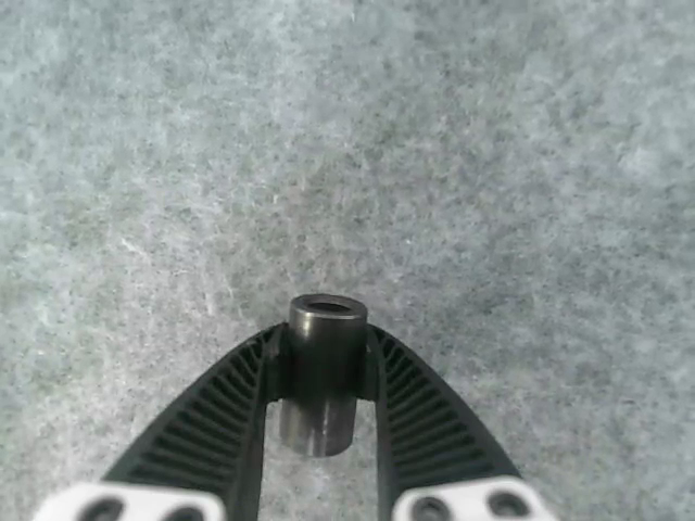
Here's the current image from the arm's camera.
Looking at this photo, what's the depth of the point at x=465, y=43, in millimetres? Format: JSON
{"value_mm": 137}
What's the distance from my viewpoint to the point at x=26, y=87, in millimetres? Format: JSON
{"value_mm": 158}
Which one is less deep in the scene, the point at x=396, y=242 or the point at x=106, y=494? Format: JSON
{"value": "point at x=106, y=494"}
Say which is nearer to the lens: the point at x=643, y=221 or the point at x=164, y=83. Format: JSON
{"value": "point at x=643, y=221"}
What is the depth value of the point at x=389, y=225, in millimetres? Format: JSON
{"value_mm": 139}
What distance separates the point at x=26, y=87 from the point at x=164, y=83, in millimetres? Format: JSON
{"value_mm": 49}
